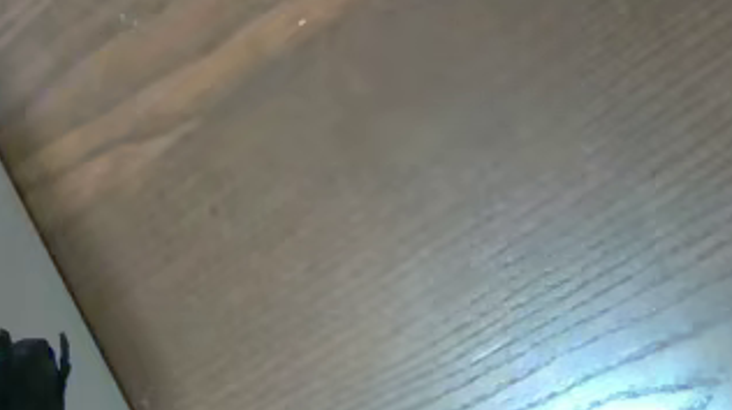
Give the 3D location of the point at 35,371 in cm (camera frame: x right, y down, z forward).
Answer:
(-3.9, 2.0, 9.6)

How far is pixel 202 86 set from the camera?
0.983ft

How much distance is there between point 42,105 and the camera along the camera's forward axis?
326 mm

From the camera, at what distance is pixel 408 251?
0.925ft

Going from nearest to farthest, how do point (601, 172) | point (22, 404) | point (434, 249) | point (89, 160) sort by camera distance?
point (22, 404)
point (601, 172)
point (434, 249)
point (89, 160)

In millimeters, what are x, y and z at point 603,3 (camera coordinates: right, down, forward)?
(81, -68, 244)

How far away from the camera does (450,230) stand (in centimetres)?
27.5

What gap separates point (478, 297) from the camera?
0.905ft

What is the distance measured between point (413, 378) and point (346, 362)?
2.7 cm

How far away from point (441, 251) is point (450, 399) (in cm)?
5.6

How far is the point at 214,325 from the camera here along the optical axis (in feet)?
1.033

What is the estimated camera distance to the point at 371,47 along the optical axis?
27.4 centimetres

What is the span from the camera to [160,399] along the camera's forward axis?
0.329 metres

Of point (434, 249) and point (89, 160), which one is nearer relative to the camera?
point (434, 249)

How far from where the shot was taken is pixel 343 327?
0.970ft

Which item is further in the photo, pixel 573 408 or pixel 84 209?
pixel 84 209

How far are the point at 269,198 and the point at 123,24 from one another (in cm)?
9.3

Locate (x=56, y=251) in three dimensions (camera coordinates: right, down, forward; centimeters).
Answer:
(-13.1, 1.9, 33.5)

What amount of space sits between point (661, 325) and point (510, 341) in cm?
5.3

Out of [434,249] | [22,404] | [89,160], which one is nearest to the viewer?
[22,404]

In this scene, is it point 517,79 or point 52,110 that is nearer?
point 517,79

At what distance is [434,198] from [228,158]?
0.277 feet

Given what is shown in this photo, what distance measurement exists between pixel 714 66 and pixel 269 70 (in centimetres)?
16.0
